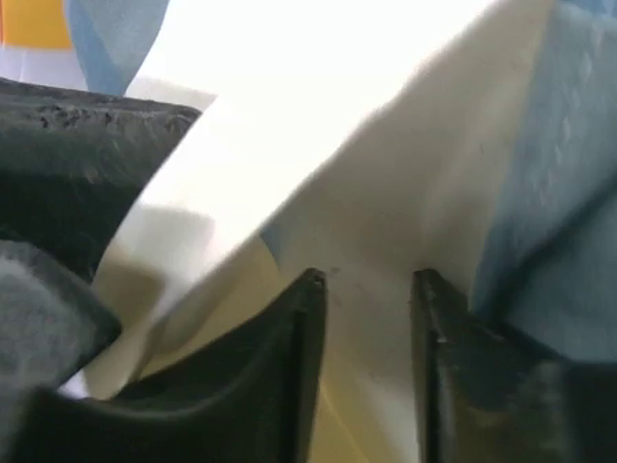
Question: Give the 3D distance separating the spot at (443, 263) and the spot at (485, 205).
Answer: I'd say 0.9 inches.

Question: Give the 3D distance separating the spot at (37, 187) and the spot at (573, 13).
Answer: I'd say 3.9 inches.

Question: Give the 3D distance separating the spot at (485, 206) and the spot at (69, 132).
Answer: I'd say 3.3 inches.

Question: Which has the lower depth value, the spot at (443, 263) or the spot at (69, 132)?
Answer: The spot at (69, 132) is the nearer one.

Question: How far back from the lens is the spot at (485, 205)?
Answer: Its depth is about 5.1 inches.

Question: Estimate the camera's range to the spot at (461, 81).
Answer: The spot at (461, 81) sits about 4.7 inches away.

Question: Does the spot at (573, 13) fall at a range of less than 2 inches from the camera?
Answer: No

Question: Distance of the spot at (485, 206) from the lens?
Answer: 5.1 inches from the camera.

